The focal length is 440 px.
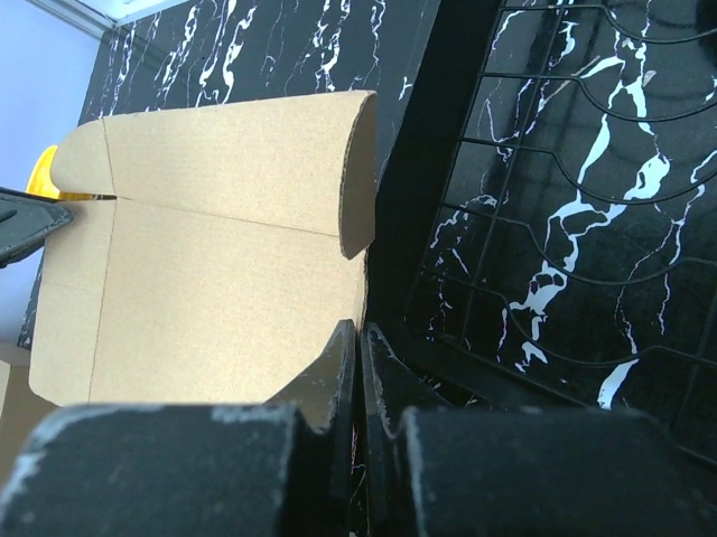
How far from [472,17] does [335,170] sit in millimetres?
108

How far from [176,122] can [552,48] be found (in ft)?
0.704

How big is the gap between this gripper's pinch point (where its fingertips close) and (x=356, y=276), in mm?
37

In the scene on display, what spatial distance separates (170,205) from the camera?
0.885 feet

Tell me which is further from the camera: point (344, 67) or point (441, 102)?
point (344, 67)

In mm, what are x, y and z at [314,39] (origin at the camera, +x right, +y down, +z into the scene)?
(-40, -190, 354)

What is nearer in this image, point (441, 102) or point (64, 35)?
point (441, 102)

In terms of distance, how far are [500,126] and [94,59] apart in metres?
0.697

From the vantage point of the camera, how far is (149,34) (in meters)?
0.553

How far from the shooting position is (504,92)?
0.246 meters

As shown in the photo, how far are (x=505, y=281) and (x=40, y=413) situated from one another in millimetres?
538

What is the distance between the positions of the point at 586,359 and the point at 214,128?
217 millimetres

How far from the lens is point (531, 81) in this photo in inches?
9.36

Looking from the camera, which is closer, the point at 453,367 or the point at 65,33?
the point at 453,367

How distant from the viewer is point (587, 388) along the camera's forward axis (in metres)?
0.197

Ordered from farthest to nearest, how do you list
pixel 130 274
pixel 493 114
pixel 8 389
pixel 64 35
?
pixel 64 35
pixel 8 389
pixel 130 274
pixel 493 114

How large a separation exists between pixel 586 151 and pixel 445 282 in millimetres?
97

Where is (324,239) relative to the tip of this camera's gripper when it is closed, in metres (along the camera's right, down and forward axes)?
(-0.015, -0.034, 0.044)

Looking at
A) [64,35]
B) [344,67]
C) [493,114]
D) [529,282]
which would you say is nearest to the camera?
[529,282]

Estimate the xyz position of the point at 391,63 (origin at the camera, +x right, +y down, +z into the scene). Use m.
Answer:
(0.020, -0.145, 0.301)

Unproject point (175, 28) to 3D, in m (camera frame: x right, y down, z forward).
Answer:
(-0.221, -0.289, 0.511)

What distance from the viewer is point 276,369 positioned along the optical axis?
8.29 inches

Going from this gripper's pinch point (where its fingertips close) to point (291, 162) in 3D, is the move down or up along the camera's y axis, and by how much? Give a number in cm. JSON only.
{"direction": "up", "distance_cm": 6.8}

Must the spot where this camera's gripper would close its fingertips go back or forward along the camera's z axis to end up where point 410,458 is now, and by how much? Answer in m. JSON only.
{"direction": "back", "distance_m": 0.117}

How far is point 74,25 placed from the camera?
0.649m

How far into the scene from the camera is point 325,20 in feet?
1.147

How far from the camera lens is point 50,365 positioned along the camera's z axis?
0.347m
